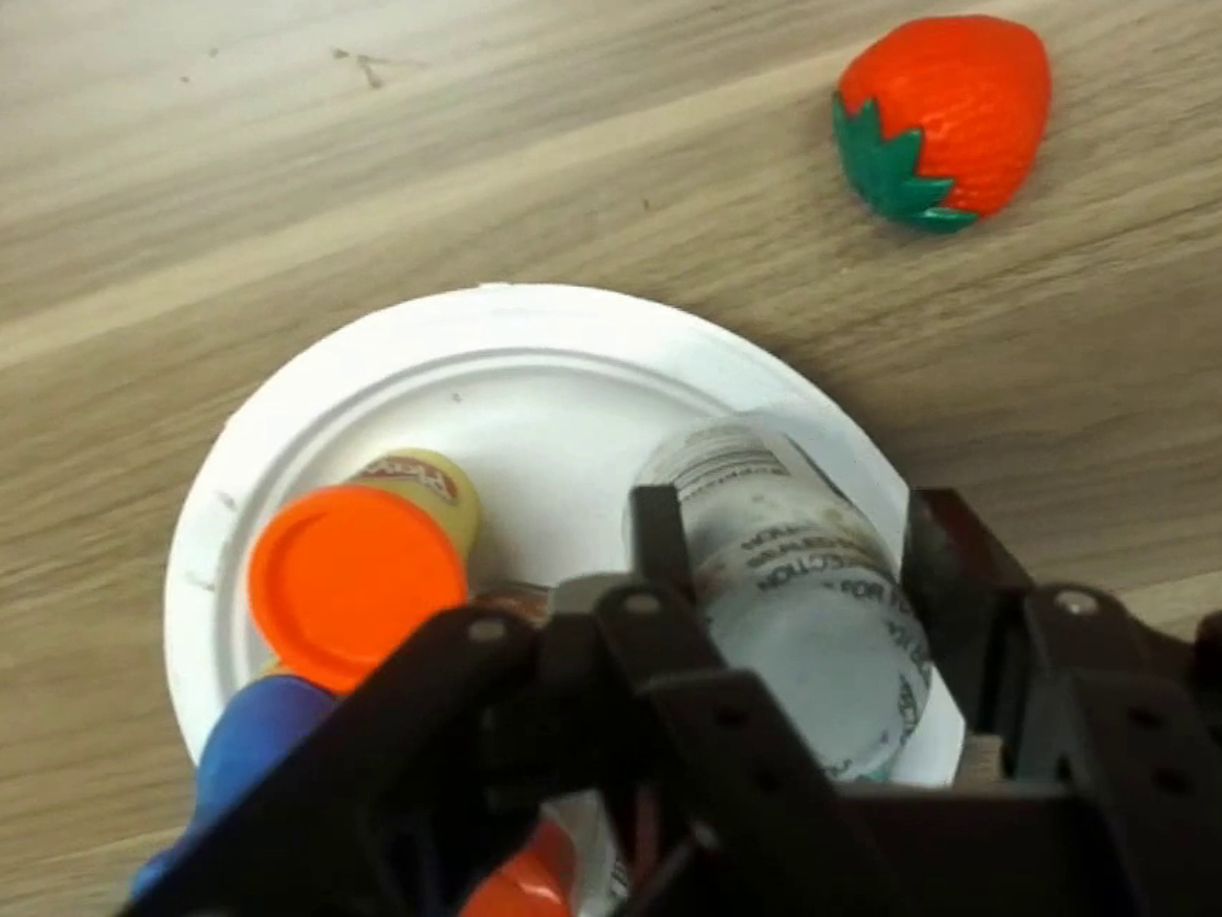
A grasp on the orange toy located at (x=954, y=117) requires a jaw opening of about 1.7 inches.
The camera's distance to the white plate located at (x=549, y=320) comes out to 10.0 inches.
